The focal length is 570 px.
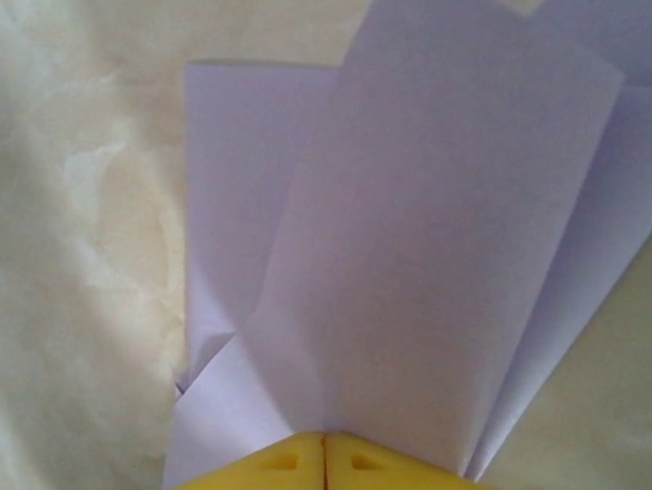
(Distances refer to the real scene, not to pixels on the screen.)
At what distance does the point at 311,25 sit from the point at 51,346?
0.339 feet

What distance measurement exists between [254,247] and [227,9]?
0.037m

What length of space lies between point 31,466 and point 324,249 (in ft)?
0.417

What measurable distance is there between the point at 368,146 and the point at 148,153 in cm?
4.7

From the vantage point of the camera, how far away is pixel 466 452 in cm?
7.8

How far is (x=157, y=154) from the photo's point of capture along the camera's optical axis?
10.3 centimetres

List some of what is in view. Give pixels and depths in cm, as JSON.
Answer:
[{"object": "folded lavender paper", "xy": [436, 227], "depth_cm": 7.3}]

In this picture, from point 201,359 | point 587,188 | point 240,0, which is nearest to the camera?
point 587,188

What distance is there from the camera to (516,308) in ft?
0.229

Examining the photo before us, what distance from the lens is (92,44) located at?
107mm

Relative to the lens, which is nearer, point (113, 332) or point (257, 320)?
point (257, 320)

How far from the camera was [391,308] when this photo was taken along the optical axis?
0.260ft

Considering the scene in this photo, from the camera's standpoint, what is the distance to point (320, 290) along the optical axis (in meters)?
0.086

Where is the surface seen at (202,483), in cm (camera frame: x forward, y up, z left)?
(7.3, -3.1, 1.6)

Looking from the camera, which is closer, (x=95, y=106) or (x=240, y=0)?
(x=240, y=0)

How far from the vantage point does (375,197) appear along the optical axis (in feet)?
0.253

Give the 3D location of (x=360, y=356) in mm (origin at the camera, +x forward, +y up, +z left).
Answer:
(84, -16, -5)

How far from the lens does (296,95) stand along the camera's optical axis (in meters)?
0.083
